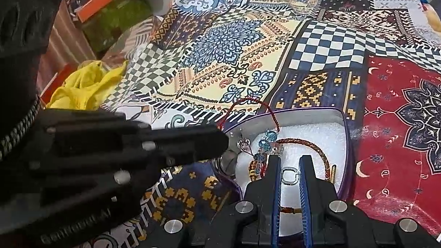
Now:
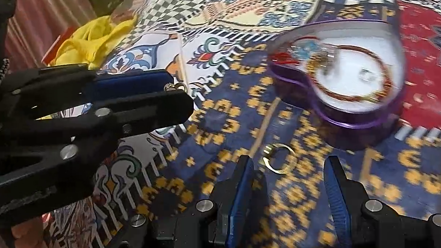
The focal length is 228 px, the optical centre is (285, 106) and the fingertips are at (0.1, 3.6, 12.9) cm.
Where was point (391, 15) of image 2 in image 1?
[357, 83]
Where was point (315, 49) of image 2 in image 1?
[260, 145]
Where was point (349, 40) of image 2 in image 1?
[299, 130]
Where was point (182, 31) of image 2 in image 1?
[154, 102]
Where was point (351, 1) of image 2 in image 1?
[317, 65]
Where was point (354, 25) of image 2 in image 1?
[304, 112]
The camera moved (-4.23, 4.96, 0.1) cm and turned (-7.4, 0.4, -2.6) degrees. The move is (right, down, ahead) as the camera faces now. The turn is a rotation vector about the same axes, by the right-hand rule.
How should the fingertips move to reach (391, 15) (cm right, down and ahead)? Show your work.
Same point in image 1: (357, 83)
Lens distortion: too large to triangulate
Depth: about 20.6 cm
Right of the camera: about 11.2 cm
Down from the camera: about -9.6 cm
Offset = (right, down, depth) - fingertips = (11.2, -9.6, 20.6) - (0.1, 3.6, 12.9) = (11.1, -13.2, 7.7) cm
Would the fingertips close on that exact spot? no
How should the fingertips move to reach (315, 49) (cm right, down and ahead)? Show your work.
Same point in image 1: (260, 145)
Lens distortion: small
With the camera's turn undone = (260, 145) rotated by (7.4, -0.4, 2.6) degrees = (258, 114)
Parallax in y = 114 - 49 = 65 px
Pixels from centre = 114 - 106 = 8 px
Depth = (focal length * move down - pixels from centre * move ahead) / parallax = (228 * 4.96 - 8 * 0.1) / 65 = (1130.88 - 0.8) / 65 = 1130.08 / 65 = 17.4 cm
Right of the camera: about 2.3 cm
Down from the camera: about -4.6 cm
Offset = (right, down, depth) - fingertips = (2.3, -4.6, 17.4) - (0.1, 3.6, 12.9) = (2.2, -8.2, 4.5) cm
Would the fingertips close on that exact spot? no
